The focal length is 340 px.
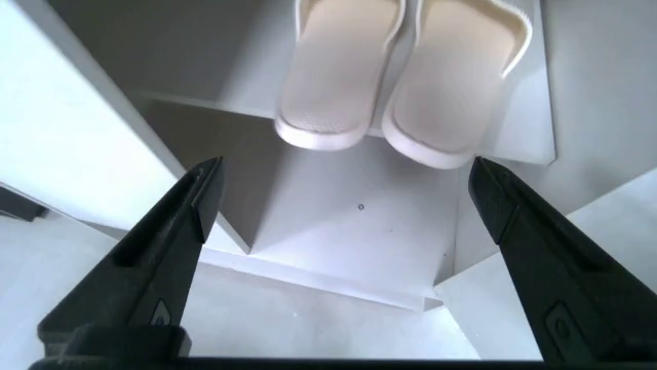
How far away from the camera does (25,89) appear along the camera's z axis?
160 millimetres

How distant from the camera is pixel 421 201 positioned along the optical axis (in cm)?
44.7

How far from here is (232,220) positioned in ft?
1.507

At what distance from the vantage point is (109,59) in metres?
0.301

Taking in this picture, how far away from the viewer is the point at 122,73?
293 millimetres

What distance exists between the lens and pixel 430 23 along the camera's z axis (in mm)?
261

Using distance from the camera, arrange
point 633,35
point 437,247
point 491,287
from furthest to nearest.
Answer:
1. point 437,247
2. point 491,287
3. point 633,35

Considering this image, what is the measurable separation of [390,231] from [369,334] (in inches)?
6.83

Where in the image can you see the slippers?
[443,90]

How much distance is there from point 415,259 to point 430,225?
0.164 ft

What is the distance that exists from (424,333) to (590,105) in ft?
1.308

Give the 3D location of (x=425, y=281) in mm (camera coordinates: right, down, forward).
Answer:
(119, 118, 406)

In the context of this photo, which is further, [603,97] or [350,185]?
[350,185]

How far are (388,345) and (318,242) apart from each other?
0.659 feet

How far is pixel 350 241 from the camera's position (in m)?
0.429

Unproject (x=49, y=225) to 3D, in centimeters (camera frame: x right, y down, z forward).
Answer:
(-52.1, 7.8, 62.3)

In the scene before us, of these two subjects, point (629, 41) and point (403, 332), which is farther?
point (403, 332)

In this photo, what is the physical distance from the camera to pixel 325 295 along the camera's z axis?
1.691 feet
